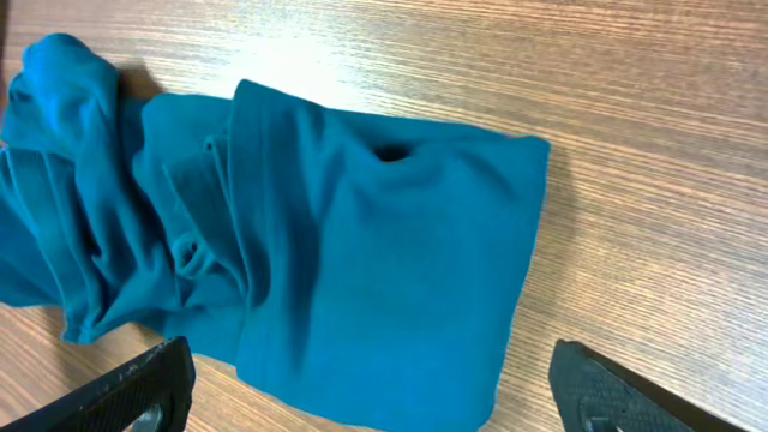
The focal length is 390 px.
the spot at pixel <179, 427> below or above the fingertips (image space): Below
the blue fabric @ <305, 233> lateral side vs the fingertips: Left
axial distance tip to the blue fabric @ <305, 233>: 4.9 in
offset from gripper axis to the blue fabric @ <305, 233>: Left by 1.7 in, down by 1.2 in
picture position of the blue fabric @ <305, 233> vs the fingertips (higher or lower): Higher
